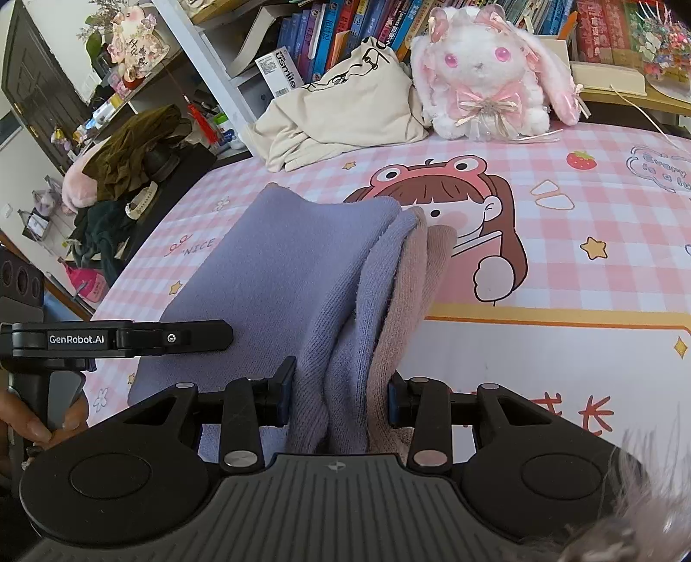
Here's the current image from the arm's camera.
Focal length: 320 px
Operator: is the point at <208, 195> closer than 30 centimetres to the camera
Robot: No.
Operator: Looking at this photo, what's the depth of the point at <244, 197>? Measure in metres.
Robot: Around 0.506 metres.
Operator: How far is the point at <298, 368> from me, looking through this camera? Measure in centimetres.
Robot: Around 11.9 centimetres.
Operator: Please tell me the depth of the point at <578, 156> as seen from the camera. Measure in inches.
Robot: Around 10.4 inches.
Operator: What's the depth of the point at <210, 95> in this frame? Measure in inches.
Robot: Around 29.0 inches.
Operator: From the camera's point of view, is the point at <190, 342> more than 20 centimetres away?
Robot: No.
